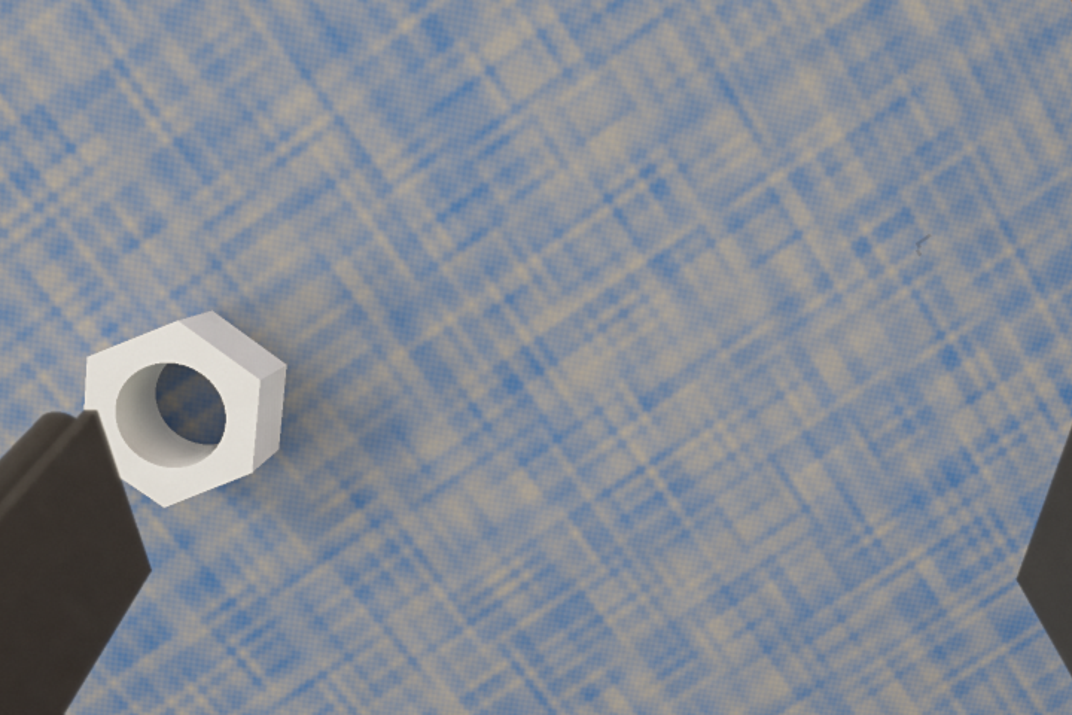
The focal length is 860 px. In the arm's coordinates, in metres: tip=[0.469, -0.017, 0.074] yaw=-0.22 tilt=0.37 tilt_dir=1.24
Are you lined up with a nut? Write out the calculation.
Nut: pixel (148, 432)
Where the gripper would land: (570, 359)
Offset right in the image ~ -0.086 m
Offset up in the image ~ -0.014 m
Image right, in the arm's axes = (cos(yaw), sin(yaw)) = (cos(-0.22), sin(-0.22)) = (0.976, -0.218)
Image up, in the arm's axes = (-sin(yaw), cos(yaw)) = (0.218, 0.976)
Move = offset right * image right + offset up * image up = -0.086 * (0.976, -0.218) + (-0.014) * (0.218, 0.976) = (-0.087, 0.005) m
New position = tip + move = (0.469, -0.017) + (-0.087, 0.005) = (0.382, -0.012) m
Distance to move = sqrt((-0.087)**2 + 0.005**2) = 0.087 m
Lined up (within 0.02 m)? 0.087 >= 0.02, so no
